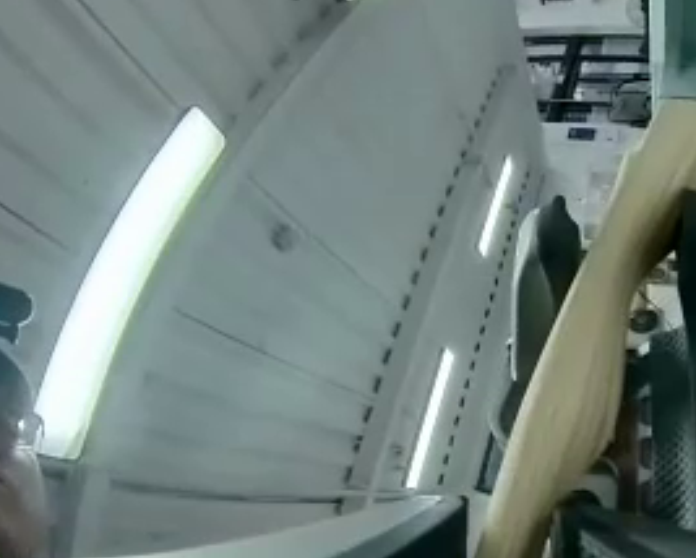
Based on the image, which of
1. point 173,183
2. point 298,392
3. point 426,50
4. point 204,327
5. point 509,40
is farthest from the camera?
point 509,40

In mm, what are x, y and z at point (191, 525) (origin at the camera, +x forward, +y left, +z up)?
(1881, 868, -1178)

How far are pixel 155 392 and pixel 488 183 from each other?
3.28 m

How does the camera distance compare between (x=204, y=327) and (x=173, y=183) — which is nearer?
(x=173, y=183)

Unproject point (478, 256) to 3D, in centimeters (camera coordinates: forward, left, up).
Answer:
(376.0, -125.6, 23.4)

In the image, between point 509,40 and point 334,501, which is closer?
point 334,501

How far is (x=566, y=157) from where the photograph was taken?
159.50 inches

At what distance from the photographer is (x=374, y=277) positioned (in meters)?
2.93

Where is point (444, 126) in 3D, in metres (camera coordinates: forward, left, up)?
(3.428, -0.794, 1.395)

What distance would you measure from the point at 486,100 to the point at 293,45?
2659mm

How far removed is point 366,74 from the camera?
8.510ft

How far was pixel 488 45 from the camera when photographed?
3.85 m

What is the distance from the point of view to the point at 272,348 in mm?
2280

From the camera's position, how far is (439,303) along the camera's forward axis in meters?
3.31

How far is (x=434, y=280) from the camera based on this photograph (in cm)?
325.2

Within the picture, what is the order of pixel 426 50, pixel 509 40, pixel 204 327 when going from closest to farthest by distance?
pixel 204 327
pixel 426 50
pixel 509 40

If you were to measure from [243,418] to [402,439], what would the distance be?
1473mm

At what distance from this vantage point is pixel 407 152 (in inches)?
120.68

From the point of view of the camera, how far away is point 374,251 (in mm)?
2887

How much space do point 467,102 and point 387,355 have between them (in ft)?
8.55

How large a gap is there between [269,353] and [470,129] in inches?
116.93

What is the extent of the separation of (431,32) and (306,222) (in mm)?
2040

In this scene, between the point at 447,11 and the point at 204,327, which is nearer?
the point at 204,327
